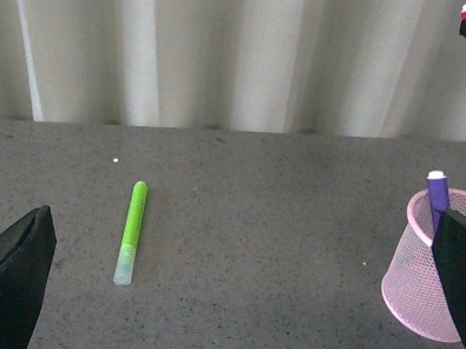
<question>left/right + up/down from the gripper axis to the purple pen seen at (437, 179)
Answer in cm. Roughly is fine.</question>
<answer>Right: 19 centimetres; down: 16 centimetres</answer>
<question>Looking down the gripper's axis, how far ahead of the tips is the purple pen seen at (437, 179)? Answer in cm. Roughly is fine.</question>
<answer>Roughly 23 centimetres</answer>
